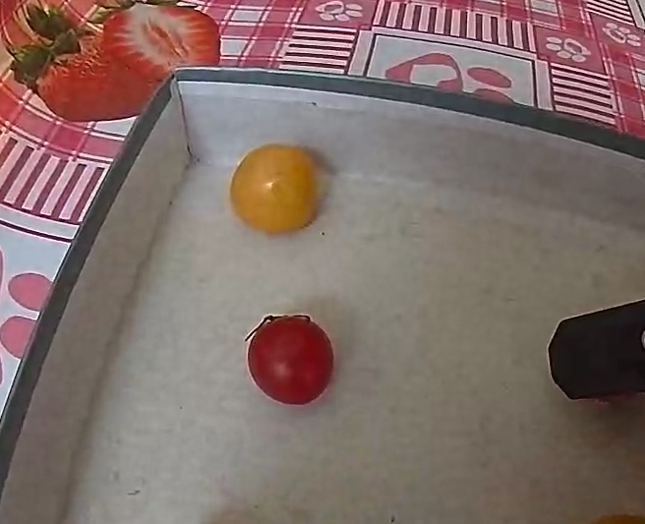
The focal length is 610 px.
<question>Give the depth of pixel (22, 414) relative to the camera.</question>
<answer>approximately 4.4 in</answer>
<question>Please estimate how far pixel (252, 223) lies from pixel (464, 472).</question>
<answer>approximately 3.4 in</answer>
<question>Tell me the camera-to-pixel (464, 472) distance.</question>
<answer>approximately 5.2 in</answer>
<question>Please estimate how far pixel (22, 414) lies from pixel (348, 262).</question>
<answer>approximately 3.6 in</answer>
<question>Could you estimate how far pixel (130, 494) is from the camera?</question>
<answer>approximately 5.1 in</answer>
